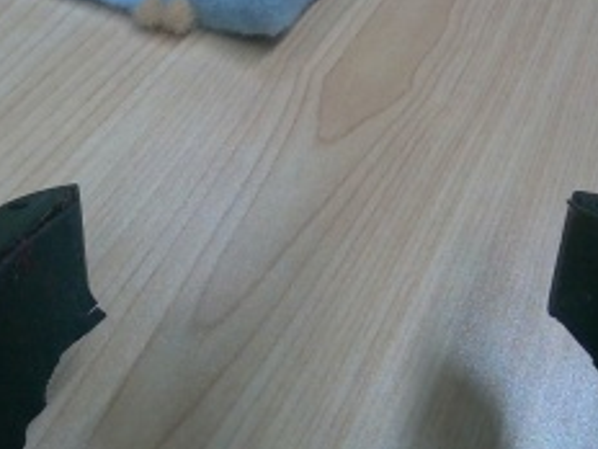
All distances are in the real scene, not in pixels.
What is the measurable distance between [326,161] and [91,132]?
0.203ft

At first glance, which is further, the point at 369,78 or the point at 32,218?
the point at 369,78

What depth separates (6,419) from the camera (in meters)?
0.070

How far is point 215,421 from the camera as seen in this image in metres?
0.107

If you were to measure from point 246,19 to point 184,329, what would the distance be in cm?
9.1

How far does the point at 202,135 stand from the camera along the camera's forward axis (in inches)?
5.72

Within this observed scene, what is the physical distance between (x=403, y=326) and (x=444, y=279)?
15mm

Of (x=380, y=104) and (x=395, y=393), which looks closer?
(x=395, y=393)

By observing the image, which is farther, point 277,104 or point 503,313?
point 277,104

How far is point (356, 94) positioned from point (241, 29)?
0.039 m

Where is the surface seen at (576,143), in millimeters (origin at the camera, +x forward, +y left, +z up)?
(151, -73, 22)

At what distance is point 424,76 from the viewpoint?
0.162 meters

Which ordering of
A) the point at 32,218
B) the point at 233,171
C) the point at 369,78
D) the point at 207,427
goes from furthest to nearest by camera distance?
the point at 369,78
the point at 233,171
the point at 207,427
the point at 32,218

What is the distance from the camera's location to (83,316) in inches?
4.00

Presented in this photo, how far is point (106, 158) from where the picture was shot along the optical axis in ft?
0.457

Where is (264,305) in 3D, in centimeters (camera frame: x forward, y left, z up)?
(12.0, 0.8, -1.7)

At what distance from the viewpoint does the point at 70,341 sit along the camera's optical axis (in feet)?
0.293

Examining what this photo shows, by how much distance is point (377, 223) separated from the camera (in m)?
0.133

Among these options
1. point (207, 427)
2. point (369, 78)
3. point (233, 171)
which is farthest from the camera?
point (369, 78)

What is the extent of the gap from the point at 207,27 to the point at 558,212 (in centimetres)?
11.2

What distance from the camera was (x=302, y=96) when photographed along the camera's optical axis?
15.5 cm

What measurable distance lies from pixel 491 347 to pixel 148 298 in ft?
0.238

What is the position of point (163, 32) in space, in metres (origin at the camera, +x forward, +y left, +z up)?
(0.167, 0.042, 0.059)
